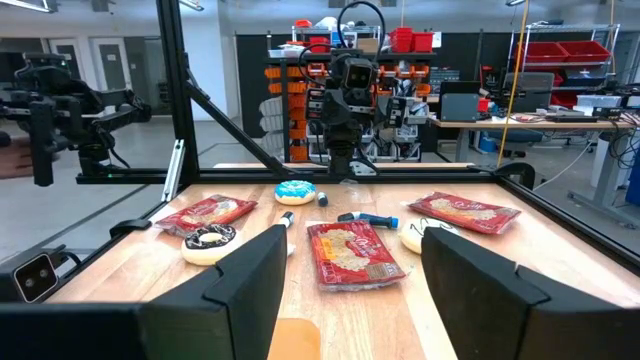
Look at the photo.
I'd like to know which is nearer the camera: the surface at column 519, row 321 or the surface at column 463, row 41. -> surface at column 519, row 321
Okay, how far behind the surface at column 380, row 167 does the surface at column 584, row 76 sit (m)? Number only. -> 2.99
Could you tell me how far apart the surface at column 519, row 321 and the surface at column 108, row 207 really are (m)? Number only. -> 3.22
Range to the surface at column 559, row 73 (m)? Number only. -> 3.95
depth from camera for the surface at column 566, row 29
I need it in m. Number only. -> 4.23
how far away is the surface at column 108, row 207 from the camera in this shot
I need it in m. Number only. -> 2.70
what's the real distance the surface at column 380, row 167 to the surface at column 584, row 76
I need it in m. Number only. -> 4.40
